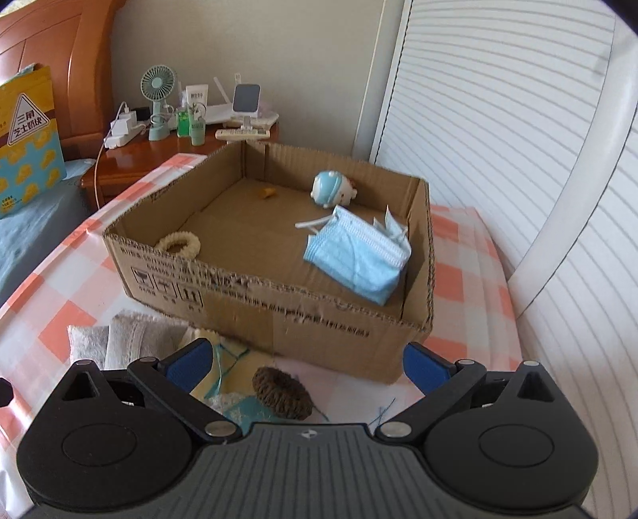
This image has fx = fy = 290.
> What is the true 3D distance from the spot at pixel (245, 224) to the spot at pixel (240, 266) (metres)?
0.070 m or so.
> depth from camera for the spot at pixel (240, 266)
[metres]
Maybe 0.277 m.
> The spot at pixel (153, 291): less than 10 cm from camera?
No
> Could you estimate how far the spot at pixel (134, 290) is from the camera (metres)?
Maybe 0.230 m.
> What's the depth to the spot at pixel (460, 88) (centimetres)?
About 46.5 cm.
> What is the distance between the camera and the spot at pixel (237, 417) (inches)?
That's 6.4 in.
